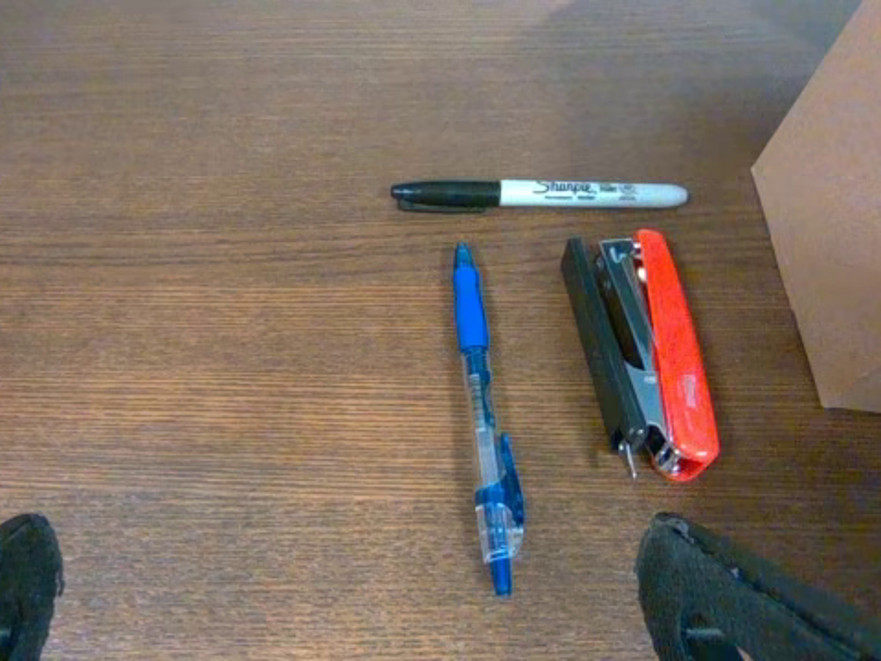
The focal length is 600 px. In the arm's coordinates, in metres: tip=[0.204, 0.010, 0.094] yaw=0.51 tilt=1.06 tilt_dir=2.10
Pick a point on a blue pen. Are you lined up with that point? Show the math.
Blue pen: at (498, 487)
Where the gripper would land, going straight down: (368, 640)
Offset right in the image ≈ 0.045 m
Offset up in the image ≈ 0.045 m
Image right, in the arm's axes = (cos(yaw), sin(yaw)) = (cos(0.51), sin(0.51)) = (0.873, 0.488)
Image up, in the arm's axes = (-sin(yaw), cos(yaw)) = (-0.488, 0.873)
Move = offset right × image right + offset up × image up = 0.045 × (0.873, 0.488) + 0.045 × (-0.488, 0.873) = (0.017, 0.061) m
New position = tip + move = (0.204, 0.010) + (0.017, 0.061) = (0.221, 0.071) m
Length of the move = √(0.017² + 0.061²) = 0.063 m
Lined up (within 0.02 m)? 0.063 ≥ 0.02, so no
